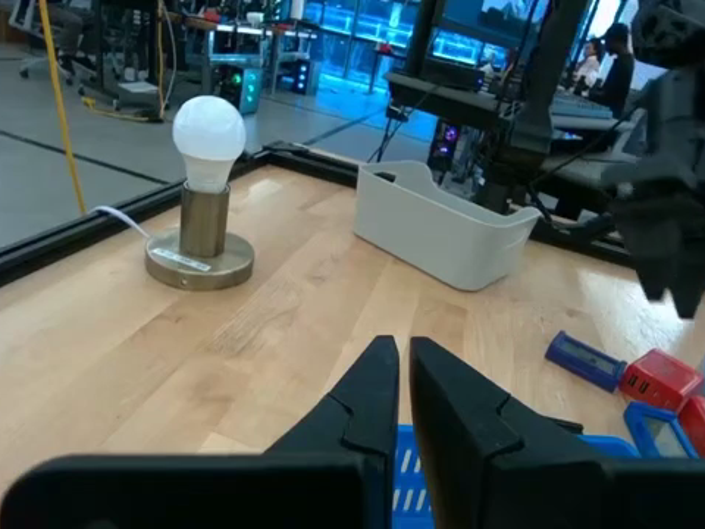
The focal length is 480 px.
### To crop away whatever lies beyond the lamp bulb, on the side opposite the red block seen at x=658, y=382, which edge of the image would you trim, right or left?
left

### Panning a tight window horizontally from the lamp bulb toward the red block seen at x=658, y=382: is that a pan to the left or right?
right

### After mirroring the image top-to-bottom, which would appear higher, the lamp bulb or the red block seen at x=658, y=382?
the red block

